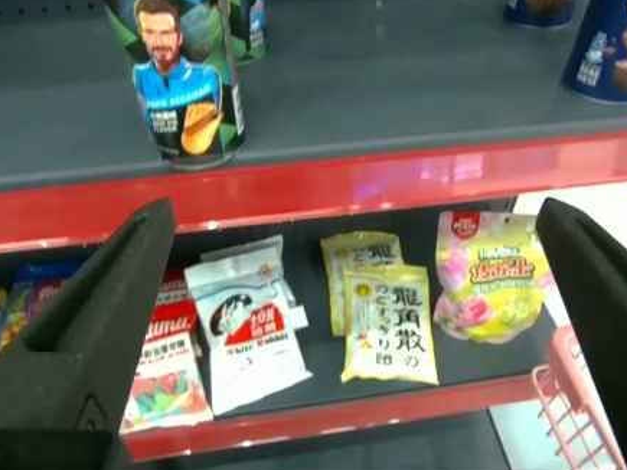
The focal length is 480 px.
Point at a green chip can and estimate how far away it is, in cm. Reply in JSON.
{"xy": [166, 5], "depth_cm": 24.7}
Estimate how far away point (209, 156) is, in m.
0.316
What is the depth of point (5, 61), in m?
0.459
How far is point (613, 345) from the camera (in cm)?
9.8
